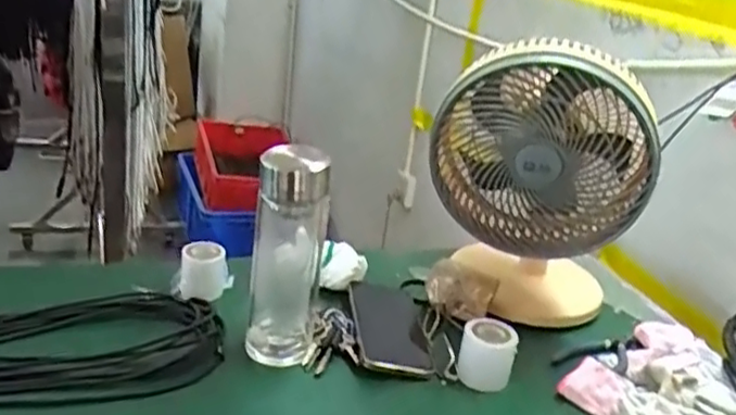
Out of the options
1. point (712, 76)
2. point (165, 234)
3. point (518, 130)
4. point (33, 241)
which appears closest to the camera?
point (518, 130)

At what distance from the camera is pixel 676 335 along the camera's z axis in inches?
32.41

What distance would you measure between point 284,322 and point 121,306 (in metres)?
0.172

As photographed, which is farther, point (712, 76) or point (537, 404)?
point (712, 76)

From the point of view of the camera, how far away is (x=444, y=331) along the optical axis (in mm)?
762

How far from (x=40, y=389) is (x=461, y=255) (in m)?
0.508

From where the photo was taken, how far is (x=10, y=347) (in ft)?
2.218

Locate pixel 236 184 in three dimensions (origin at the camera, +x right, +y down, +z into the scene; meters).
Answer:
(-0.465, -0.082, 2.546)

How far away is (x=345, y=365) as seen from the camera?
0.706 meters

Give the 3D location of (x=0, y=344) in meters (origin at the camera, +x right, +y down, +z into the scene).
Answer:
(-0.337, 0.126, 0.663)

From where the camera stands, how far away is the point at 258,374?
2.229 ft

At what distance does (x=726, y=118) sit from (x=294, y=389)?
71.6cm

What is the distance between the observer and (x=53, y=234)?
232.4cm

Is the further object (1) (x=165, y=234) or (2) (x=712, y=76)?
(1) (x=165, y=234)

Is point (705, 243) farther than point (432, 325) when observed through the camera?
Yes

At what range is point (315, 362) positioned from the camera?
2.313 ft

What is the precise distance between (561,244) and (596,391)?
0.545 feet

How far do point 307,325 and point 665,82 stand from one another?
588mm

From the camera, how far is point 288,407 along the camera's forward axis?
0.653 m

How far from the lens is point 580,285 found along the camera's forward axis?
883 mm

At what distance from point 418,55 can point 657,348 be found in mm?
1368

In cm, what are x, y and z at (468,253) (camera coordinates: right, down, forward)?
(12.8, 5.9, 92.0)

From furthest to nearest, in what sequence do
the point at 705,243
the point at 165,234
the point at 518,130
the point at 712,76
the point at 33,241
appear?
the point at 165,234, the point at 33,241, the point at 705,243, the point at 712,76, the point at 518,130
